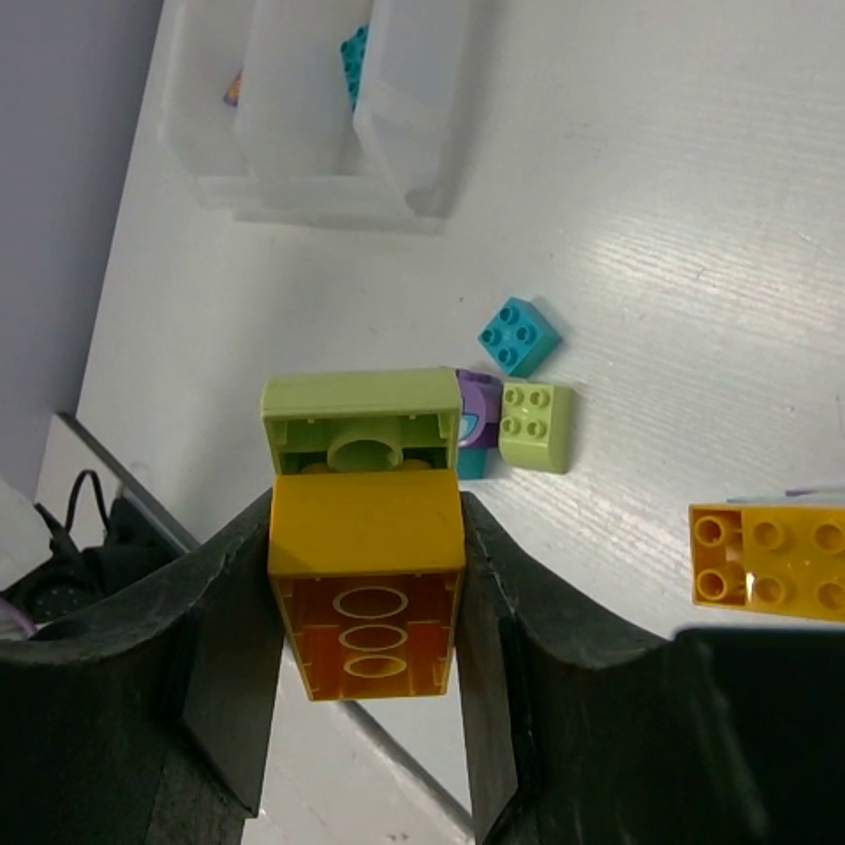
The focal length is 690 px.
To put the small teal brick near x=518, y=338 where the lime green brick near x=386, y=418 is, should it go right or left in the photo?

left

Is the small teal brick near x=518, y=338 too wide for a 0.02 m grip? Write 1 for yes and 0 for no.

1

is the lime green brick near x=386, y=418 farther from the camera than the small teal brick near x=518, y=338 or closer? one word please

closer

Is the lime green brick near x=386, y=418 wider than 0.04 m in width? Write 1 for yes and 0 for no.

0

